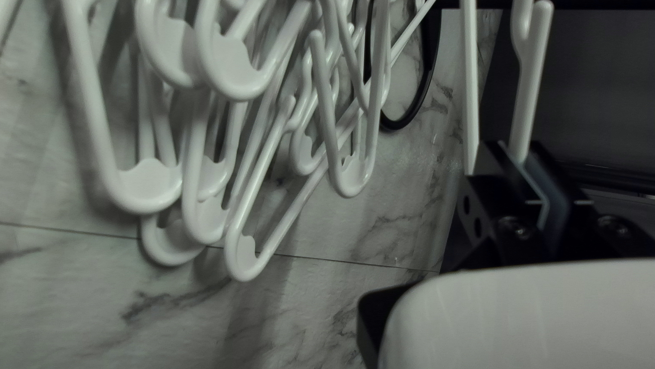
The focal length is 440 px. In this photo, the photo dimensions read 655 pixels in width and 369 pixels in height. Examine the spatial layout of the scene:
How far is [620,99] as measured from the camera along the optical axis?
693 mm

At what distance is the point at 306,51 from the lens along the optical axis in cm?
21.2

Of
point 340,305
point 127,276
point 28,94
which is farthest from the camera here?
point 340,305

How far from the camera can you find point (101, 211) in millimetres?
151

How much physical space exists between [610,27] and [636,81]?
100 millimetres

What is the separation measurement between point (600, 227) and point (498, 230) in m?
0.025

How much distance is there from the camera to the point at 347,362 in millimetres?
394

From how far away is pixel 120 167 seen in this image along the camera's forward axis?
151 mm

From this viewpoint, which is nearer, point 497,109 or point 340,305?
point 340,305

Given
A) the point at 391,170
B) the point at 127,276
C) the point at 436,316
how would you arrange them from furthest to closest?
the point at 391,170
the point at 127,276
the point at 436,316

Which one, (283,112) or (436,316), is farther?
(283,112)

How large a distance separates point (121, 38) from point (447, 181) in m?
0.510

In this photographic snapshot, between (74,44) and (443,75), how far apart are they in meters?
0.417

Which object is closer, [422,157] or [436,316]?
[436,316]

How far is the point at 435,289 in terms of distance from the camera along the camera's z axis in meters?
0.075

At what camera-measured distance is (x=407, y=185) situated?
446 millimetres

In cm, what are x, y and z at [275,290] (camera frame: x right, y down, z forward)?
(-3.1, 6.4, 26.3)

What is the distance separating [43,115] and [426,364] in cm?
12.5

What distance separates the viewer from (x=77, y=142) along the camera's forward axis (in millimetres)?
138

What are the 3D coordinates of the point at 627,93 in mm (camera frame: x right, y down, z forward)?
(477, -145, 691)

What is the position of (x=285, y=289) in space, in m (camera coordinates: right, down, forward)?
(-0.026, 0.065, 0.273)

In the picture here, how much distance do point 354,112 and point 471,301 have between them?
0.682ft

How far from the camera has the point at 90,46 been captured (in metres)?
0.129
